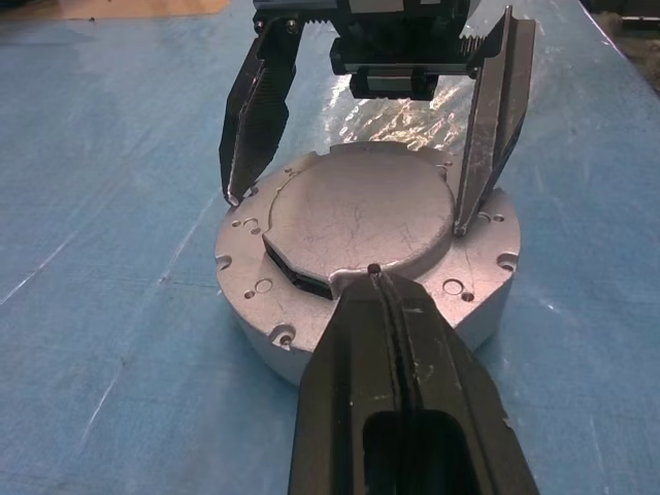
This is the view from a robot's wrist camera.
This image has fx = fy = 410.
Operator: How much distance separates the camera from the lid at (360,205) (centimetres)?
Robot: 12
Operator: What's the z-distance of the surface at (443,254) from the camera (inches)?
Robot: 4
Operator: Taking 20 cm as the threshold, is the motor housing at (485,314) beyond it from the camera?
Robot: no
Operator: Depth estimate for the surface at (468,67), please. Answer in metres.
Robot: 0.15
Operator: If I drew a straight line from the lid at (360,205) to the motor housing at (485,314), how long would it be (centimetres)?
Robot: 5
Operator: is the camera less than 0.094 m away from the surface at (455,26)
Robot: no
